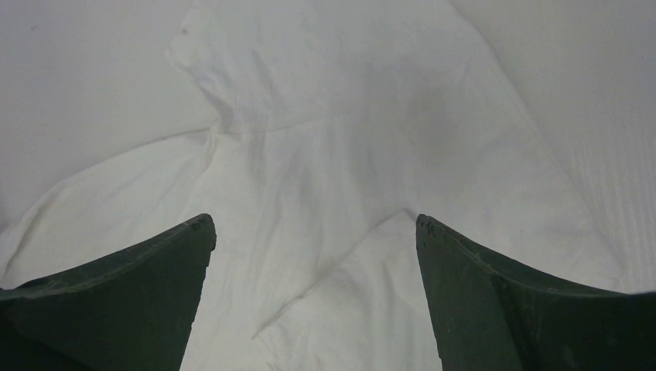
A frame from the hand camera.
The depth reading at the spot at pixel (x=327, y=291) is 259 millimeters.
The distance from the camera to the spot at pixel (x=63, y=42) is 323 millimeters.
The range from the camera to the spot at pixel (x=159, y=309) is 101 millimeters.
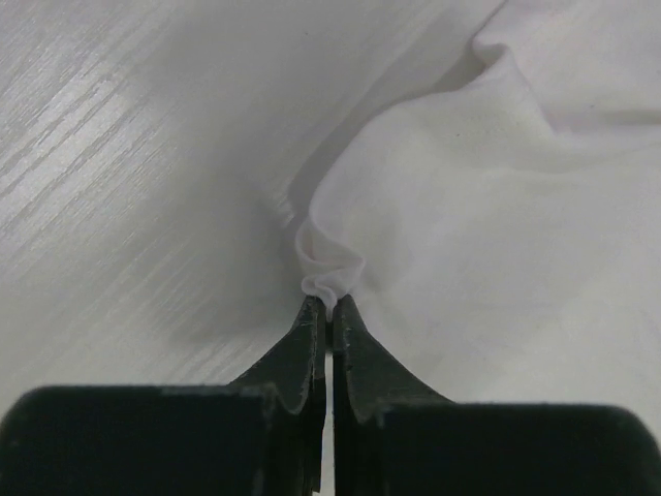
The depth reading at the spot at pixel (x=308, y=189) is 139 millimeters.
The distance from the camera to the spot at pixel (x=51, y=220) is 121 millimeters.
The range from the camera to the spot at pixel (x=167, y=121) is 121 millimeters.
